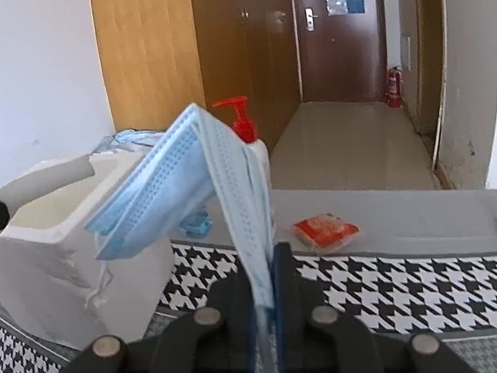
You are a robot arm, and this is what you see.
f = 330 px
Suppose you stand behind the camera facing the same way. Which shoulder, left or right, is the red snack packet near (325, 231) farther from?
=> left
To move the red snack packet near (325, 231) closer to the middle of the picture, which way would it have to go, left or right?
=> left
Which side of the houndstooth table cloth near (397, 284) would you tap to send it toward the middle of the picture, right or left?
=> right
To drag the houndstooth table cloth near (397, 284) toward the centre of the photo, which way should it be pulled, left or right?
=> left
